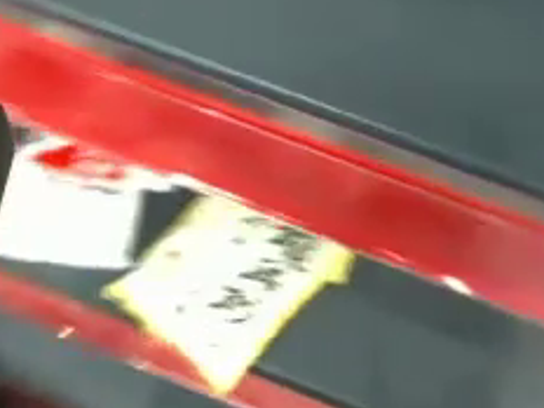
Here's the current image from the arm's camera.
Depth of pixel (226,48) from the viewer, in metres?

0.26

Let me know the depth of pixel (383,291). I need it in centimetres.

66

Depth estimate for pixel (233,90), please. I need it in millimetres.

256

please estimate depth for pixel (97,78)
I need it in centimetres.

27

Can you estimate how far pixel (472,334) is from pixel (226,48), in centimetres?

46

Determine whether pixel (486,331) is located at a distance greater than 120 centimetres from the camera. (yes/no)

No.

